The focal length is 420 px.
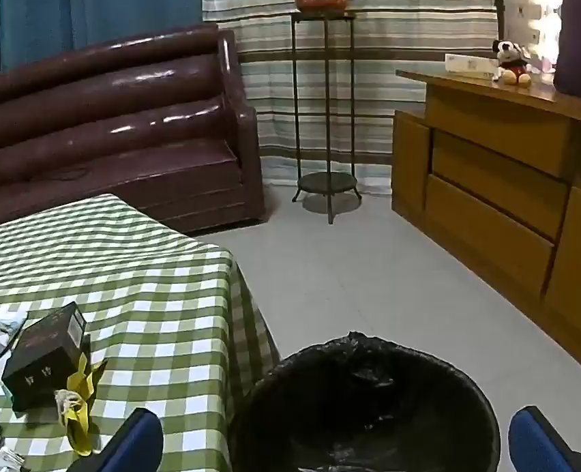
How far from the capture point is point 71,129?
2.001m

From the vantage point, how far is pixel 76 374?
23.7 cm

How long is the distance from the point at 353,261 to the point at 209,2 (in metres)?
1.728

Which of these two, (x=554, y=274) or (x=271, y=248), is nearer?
(x=554, y=274)

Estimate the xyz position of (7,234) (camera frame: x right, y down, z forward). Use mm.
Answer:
(-493, -22, 609)

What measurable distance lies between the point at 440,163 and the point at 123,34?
6.026ft

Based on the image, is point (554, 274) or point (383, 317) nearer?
point (554, 274)

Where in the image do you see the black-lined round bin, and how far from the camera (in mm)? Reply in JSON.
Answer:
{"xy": [371, 449], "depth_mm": 386}

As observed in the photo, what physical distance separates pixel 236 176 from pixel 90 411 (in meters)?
1.649

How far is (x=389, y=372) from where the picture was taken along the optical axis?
386 millimetres

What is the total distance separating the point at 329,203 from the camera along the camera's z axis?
1.920 m

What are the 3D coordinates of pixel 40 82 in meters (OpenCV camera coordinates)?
(-1.376, -0.877, 1.902)

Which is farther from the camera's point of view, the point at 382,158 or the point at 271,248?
the point at 382,158

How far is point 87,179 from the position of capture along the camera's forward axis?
1739 millimetres

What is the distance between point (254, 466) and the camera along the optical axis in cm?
29.9

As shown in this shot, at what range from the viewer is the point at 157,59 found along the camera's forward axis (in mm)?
2097

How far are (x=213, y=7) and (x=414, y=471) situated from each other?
2.464 metres

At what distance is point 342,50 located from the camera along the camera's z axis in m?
1.924
